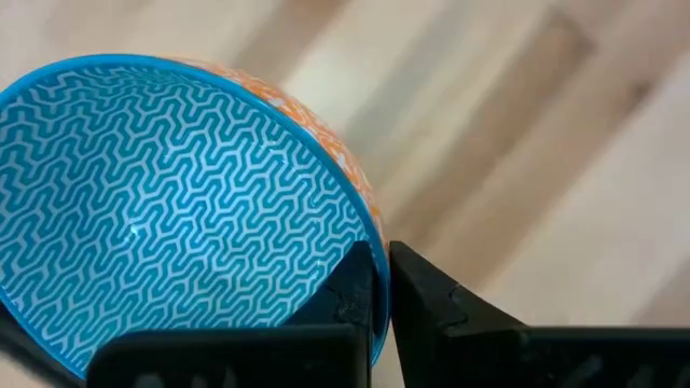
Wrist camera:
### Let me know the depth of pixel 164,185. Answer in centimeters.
Estimated at 12.6 centimeters.

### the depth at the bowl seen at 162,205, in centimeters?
Close to 12.8 centimeters.

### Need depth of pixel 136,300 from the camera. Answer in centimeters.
Depth: 12.8 centimeters.

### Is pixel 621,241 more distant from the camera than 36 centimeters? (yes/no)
No.

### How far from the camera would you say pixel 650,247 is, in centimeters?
22.7 centimeters.

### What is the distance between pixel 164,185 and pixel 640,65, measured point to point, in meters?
0.272 meters

